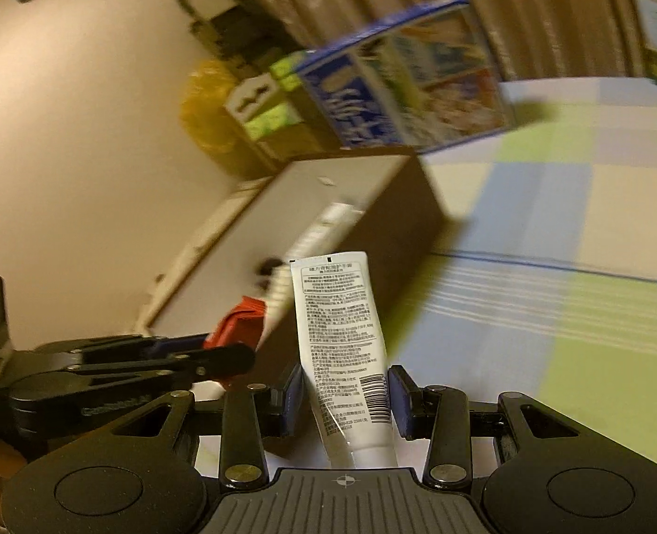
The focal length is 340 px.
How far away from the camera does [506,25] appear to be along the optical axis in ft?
3.412

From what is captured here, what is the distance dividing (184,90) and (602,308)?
5.882 ft

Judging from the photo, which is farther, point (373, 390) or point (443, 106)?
point (443, 106)

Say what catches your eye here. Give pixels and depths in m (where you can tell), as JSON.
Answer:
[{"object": "red packet", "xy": [239, 325]}, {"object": "box", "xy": [393, 227], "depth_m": 0.336}, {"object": "checked tablecloth", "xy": [580, 292], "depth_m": 0.256}, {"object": "white tube", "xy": [342, 339], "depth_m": 0.146}]

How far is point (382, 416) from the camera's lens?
12.4cm

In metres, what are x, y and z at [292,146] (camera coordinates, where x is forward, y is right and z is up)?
(1.345, -0.148, 0.483)

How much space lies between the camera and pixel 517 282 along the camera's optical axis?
0.304 m

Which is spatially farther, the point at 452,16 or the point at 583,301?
the point at 452,16

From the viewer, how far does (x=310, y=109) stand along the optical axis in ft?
4.067

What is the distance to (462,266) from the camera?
35.6 cm

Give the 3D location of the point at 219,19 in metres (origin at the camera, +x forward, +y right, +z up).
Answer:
(1.506, -0.612, 1.368)

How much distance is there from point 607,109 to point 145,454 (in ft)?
2.011

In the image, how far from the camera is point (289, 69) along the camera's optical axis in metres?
1.378

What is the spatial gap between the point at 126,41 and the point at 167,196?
0.881 meters

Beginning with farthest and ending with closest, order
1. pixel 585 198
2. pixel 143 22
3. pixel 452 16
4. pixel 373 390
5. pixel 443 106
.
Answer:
pixel 143 22 > pixel 443 106 > pixel 452 16 > pixel 585 198 > pixel 373 390

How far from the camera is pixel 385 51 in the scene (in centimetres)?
40.8

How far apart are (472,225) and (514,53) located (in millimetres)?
1293

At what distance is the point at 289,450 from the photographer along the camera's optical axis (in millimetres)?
307
